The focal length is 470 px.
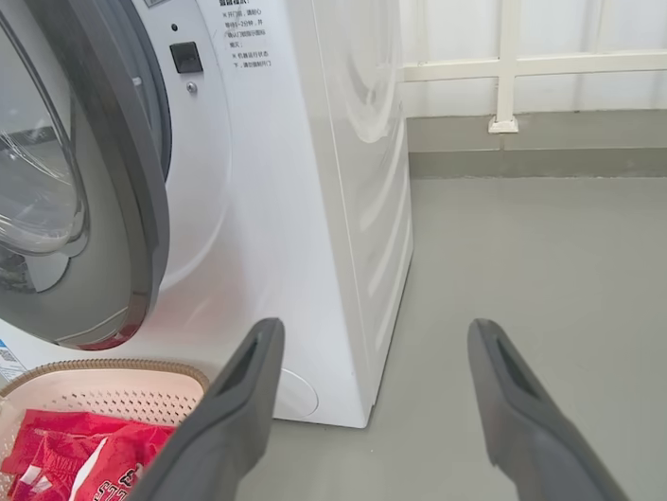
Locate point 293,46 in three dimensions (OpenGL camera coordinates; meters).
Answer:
(-0.026, 0.137, -0.315)

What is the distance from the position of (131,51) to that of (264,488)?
459 millimetres

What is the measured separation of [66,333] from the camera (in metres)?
0.438

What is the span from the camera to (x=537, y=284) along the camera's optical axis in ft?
2.418

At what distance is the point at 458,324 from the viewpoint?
0.689 m

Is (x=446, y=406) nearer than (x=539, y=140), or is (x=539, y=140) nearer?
(x=446, y=406)

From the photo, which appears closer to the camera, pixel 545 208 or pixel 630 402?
pixel 630 402

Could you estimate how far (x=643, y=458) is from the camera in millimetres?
473

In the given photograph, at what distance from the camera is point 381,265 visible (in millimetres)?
585

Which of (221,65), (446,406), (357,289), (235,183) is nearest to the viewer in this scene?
(221,65)

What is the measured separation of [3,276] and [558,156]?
98.6cm

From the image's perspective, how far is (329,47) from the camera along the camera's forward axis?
373 millimetres

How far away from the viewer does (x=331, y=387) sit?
0.511 metres

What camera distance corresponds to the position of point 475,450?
0.516m

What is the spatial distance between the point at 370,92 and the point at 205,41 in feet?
0.693

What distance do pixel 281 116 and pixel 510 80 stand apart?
2.688 ft

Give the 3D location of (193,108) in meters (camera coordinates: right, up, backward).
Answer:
(-0.111, 0.113, -0.376)
